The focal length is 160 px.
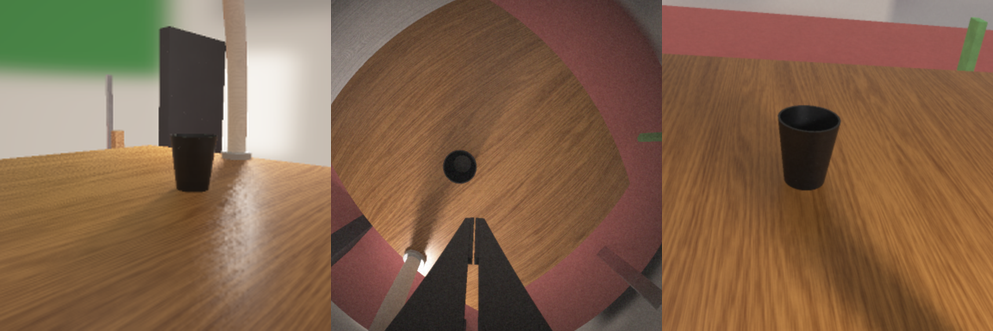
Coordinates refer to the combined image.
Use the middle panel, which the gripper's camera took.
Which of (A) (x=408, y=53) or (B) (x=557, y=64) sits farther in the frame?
(B) (x=557, y=64)

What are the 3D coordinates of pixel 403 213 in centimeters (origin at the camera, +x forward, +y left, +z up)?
(44.7, 31.3, -16.6)

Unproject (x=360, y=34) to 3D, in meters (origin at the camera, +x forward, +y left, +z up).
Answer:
(0.242, 0.437, 0.452)

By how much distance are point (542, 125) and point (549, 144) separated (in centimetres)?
7.0

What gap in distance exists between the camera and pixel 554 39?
116.7 centimetres

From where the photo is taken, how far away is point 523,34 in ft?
1.48

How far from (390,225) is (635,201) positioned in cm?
257.7

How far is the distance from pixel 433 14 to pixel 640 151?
2467 mm

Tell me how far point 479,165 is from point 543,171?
0.21 metres

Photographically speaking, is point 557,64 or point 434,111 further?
point 557,64

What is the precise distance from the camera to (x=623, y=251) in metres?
1.62

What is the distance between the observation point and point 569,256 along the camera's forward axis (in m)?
1.41

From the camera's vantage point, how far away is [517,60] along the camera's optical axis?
45.7 centimetres

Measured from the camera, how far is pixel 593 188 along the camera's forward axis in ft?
1.79

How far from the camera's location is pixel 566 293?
150.9cm

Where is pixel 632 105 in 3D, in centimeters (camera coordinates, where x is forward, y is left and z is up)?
(138.5, -178.2, 74.9)

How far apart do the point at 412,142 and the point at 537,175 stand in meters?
0.42

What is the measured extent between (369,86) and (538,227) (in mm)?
816

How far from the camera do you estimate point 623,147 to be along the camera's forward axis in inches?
54.81

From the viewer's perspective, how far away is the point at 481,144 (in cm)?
46.6
